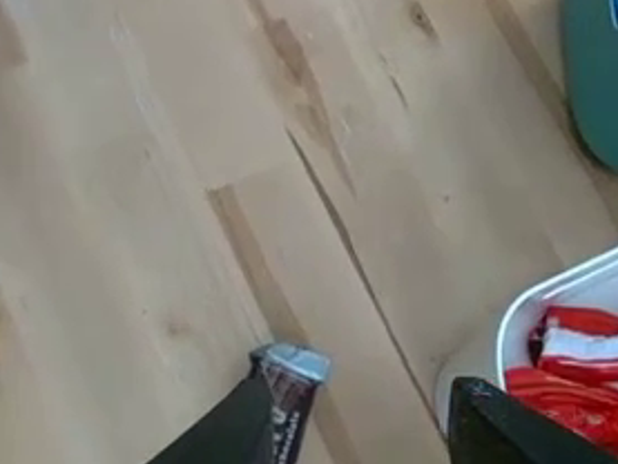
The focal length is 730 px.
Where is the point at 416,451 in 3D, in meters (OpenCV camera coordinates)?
(0.042, 0.086, 0.279)

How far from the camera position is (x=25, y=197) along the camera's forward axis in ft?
0.94

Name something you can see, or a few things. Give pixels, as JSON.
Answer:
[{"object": "dark-wrapped bar", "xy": [286, 409]}]

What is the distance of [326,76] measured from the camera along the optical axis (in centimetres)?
32.7

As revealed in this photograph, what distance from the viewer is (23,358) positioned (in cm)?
26.5

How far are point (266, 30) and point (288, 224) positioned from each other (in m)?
0.09

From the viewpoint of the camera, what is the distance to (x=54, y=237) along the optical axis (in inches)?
11.09

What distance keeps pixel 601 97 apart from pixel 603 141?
0.81 inches

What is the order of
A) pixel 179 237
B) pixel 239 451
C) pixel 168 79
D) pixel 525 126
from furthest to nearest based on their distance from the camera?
pixel 525 126, pixel 168 79, pixel 179 237, pixel 239 451

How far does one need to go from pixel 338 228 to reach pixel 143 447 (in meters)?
0.12

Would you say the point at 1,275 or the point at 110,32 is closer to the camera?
the point at 1,275

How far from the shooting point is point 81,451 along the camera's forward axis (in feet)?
0.84

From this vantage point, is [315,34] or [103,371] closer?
[103,371]

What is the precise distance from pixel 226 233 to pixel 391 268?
0.07 m

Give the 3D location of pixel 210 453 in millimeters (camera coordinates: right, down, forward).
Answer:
(-11, 24, 77)

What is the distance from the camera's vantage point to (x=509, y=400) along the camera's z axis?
9.5 centimetres

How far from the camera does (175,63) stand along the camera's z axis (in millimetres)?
316

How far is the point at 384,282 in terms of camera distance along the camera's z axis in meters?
0.30
